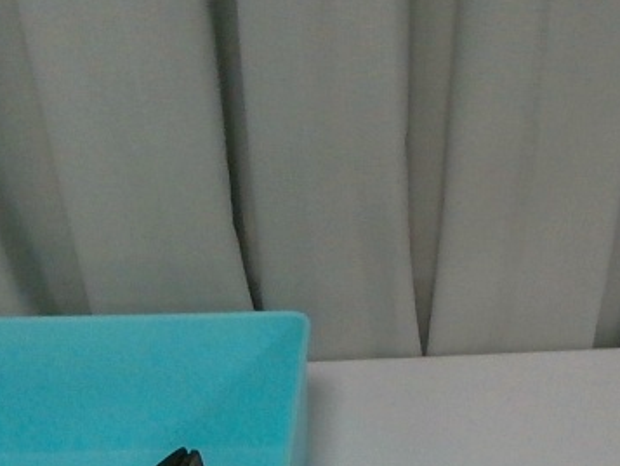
Should the TCP slide left or right to align with the turquoise plastic tray at [0, 430]?

Left.

find the forward offset of the turquoise plastic tray at [0, 430] from the fingertips along the gripper's pointing direction

268 millimeters.

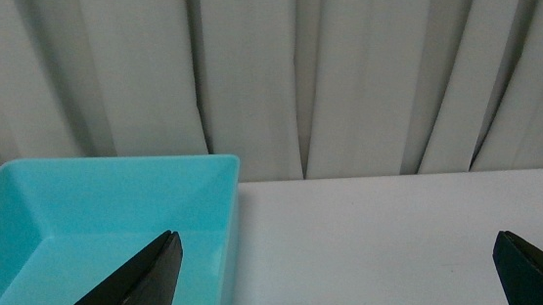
Should the TCP slide left or right to align with the turquoise plastic tray at [65, 220]?

Left.

find the forward offset of the turquoise plastic tray at [65, 220] from the fingertips along the gripper's pointing direction

266 millimeters.

